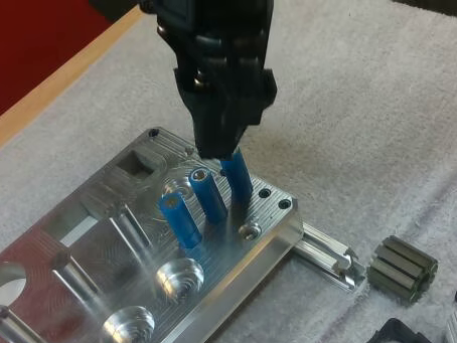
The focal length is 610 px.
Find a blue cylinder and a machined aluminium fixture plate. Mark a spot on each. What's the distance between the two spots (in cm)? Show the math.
Blue cylinder: pixel (173, 206), depth: about 43.2 cm
Machined aluminium fixture plate: pixel (117, 306), depth: about 44.7 cm
Offset in the image plane: about 8.4 cm
Depth offset = 44.7 - 43.2 = 1.5 cm
Distance = sqrt(offset in the image plane^2 + depth offset^2) = sqrt(8.4^2 + 1.5^2) = 8.5 cm
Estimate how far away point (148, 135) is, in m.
0.544
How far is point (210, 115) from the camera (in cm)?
35.5
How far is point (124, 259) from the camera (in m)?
0.469
